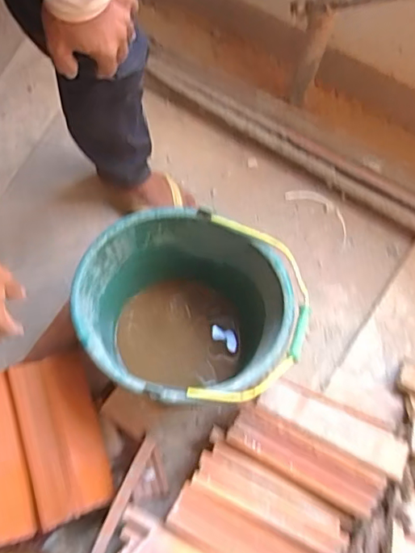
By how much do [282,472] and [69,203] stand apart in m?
0.641

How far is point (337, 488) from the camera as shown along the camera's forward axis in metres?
0.744

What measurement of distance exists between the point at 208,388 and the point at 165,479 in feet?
0.818

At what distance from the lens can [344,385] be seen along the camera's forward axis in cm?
89.7

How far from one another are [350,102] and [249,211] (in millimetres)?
367

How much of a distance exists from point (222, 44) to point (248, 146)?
0.286m

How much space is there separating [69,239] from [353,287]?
1.814ft

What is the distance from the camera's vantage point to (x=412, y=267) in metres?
1.001

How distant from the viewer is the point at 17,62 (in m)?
1.108

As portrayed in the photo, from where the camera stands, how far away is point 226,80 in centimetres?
120.5

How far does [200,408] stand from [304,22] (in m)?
0.704

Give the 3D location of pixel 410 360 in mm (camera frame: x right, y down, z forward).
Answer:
(352, 152, 911)

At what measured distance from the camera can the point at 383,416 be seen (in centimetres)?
87.6

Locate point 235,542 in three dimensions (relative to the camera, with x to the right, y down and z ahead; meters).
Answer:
(0.037, 0.375, 0.689)

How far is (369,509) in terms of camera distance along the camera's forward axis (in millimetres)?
739

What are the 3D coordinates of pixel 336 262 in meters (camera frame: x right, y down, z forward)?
(0.244, -0.021, 1.007)

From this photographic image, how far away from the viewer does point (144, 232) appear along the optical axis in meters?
0.789

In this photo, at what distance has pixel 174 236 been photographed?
806mm

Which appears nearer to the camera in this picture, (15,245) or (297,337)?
(297,337)
